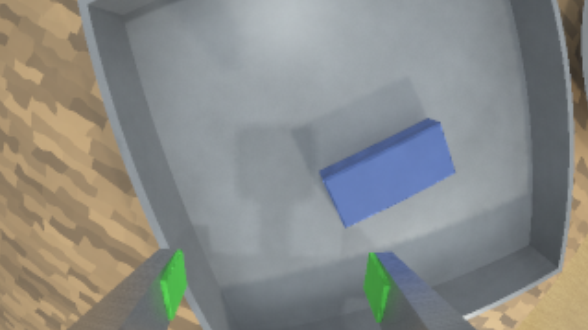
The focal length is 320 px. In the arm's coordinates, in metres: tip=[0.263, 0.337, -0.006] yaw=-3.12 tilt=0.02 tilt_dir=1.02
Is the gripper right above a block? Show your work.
Block: pixel (388, 172)
Where the gripper would land: (277, 208)
Error right in the image ≈ 0.054 m
Error up in the image ≈ 0.028 m
Image right, in the arm's axes = (cos(yaw), sin(yaw)) = (cos(-3.12), sin(-3.12)) = (-1.000, -0.022)
Image up, in the arm's axes = (-sin(yaw), cos(yaw)) = (0.022, -1.000)
Move = error right * image right + error up * image up = 0.054 * (-1.000, -0.022) + 0.028 * (0.022, -1.000) = (-0.053, -0.029) m
New position = tip + move = (0.263, 0.337) + (-0.053, -0.029) = (0.210, 0.308) m
Distance to move = sqrt((-0.053)^2 + (-0.029)^2) = 0.060 m
Lined up (within 0.02 m)? 0.060 >= 0.02, so no
